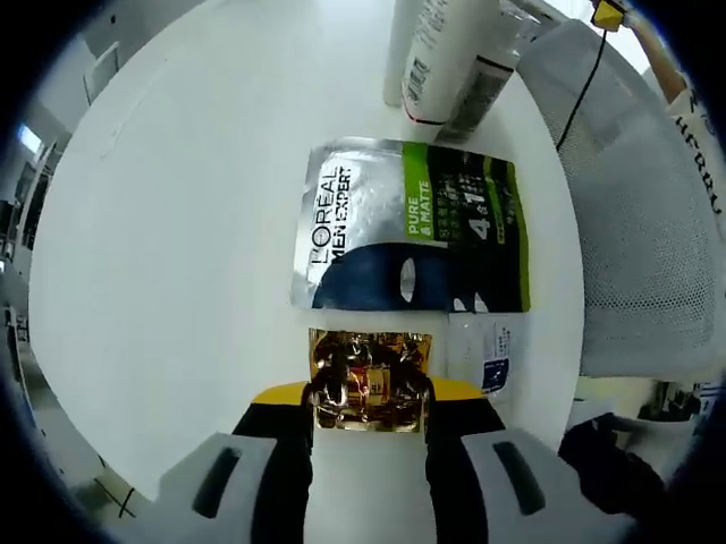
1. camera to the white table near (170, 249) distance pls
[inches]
about 5.2 in
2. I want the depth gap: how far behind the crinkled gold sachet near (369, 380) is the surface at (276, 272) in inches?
about 0.9 in
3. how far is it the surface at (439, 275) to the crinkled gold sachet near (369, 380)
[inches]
about 2.8 in
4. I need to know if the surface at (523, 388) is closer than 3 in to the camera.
no
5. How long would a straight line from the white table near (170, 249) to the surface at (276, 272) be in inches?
about 3.7 in
